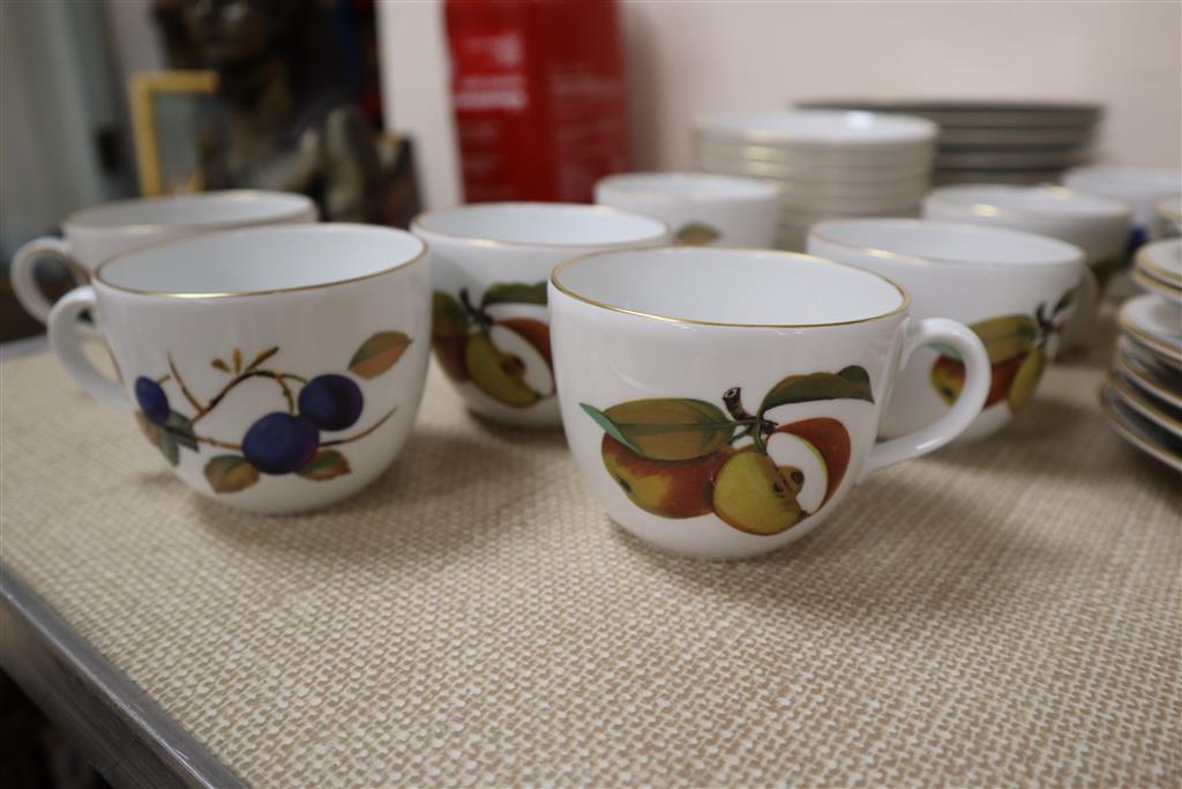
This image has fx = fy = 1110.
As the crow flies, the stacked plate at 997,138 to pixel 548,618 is 23.8 in.
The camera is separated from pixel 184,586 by 21.7 in.
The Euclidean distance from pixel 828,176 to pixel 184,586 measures 21.6 in.
